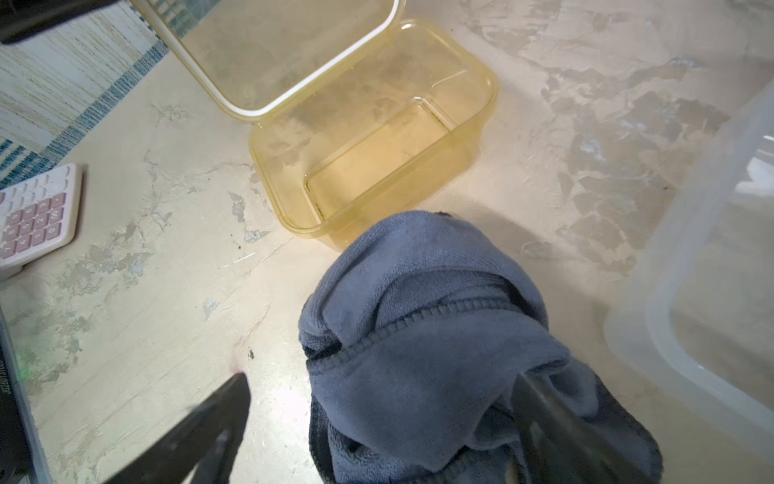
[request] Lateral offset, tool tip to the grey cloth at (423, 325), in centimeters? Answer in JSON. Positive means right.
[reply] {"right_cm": 1.8}
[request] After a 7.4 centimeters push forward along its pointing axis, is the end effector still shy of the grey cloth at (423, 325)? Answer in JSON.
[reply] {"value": false}
